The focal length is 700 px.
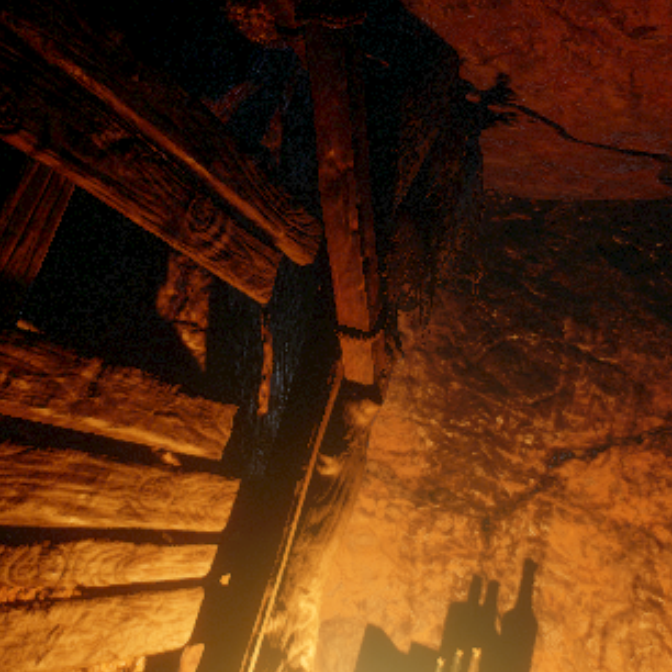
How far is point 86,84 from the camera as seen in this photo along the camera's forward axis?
6.44 feet

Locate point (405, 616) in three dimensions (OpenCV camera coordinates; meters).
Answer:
(0.42, 1.84, 5.31)

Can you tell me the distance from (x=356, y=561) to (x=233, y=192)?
3.38m

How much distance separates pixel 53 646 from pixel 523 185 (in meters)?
4.30

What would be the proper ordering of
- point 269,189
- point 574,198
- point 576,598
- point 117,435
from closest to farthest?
point 117,435
point 269,189
point 576,598
point 574,198

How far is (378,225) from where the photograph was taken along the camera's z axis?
3659 millimetres

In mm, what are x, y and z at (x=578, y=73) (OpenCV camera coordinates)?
(1239, -1367, 3632)

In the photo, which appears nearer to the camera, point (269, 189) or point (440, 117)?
point (269, 189)

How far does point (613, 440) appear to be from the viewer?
501 cm

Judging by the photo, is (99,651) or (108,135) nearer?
(108,135)

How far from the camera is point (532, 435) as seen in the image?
526 cm

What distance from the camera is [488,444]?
533 cm

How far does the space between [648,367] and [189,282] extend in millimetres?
3281

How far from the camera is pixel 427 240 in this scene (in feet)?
13.4

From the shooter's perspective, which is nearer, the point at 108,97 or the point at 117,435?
the point at 108,97

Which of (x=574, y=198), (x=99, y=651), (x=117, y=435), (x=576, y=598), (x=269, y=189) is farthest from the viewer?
(x=574, y=198)

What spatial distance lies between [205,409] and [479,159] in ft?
7.09

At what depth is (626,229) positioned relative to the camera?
5217mm

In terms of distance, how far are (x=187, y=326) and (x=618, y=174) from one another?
10.3 ft

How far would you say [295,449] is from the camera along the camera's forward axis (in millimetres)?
3519

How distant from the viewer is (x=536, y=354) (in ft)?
17.6

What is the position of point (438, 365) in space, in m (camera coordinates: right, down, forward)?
(0.73, 0.17, 5.48)

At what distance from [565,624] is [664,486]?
107cm
